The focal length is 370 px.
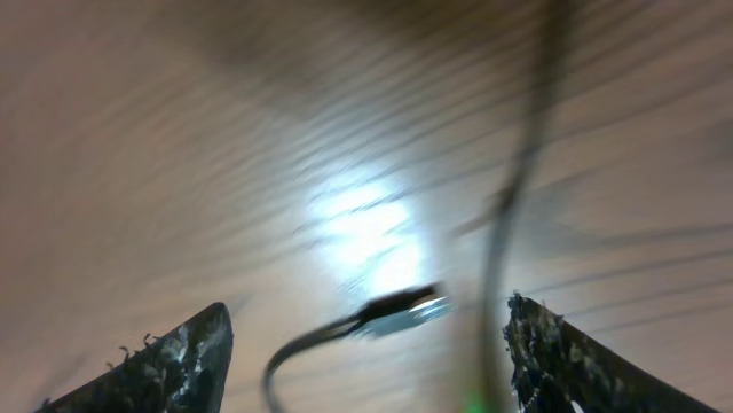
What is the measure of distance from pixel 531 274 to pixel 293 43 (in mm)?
141

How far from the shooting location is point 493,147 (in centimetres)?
14.3

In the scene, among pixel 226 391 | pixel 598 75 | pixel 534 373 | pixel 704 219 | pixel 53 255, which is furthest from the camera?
pixel 226 391

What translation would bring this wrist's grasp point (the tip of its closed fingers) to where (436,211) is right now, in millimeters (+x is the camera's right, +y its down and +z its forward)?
(31, -32, 63)

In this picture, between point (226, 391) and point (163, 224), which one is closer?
point (163, 224)

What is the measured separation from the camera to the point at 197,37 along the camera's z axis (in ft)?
0.427

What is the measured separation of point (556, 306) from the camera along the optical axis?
0.179 m

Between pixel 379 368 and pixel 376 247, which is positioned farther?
pixel 379 368

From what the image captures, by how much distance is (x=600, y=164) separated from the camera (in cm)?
14.4

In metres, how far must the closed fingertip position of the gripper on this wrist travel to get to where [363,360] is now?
0.120

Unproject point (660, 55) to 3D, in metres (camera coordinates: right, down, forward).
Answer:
(0.101, -0.051, 0.125)

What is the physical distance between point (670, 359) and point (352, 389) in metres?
0.170

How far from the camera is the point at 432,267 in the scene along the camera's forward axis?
17.1 centimetres

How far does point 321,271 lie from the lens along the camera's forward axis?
0.175 metres

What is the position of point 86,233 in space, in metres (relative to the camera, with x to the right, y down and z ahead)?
(-0.130, 0.013, 0.172)

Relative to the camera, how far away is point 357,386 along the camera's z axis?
21.4cm

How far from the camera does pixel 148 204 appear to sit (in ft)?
0.536

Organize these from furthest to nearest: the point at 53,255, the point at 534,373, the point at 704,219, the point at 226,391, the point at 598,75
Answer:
the point at 226,391 > the point at 53,255 > the point at 704,219 > the point at 598,75 > the point at 534,373

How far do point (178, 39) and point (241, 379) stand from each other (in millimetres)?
182

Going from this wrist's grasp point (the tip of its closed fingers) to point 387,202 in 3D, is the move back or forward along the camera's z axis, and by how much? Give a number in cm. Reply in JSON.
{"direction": "forward", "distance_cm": 6.2}

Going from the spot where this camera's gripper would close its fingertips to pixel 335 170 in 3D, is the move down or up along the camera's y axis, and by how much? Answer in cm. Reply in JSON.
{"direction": "up", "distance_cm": 4.9}

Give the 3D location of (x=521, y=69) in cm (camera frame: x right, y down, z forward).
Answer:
(5.5, -4.7, 12.9)

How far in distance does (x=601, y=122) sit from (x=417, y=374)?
155 millimetres

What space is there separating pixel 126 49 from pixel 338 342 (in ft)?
0.529

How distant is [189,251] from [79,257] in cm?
5.7

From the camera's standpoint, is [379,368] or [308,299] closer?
[308,299]

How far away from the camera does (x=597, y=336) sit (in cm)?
18.7
